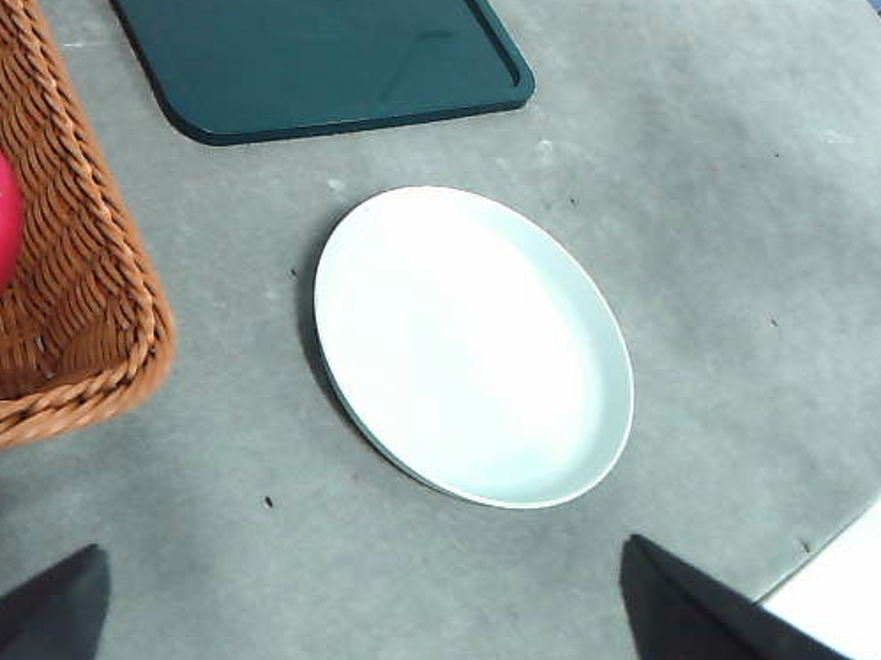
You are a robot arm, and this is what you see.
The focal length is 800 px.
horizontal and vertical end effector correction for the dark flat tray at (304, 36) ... Left: 1.6 inches, up: 3.5 inches.
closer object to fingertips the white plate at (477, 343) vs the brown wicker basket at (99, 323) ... The brown wicker basket.
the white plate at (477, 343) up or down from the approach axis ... Down.
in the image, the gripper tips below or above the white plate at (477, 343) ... Below.
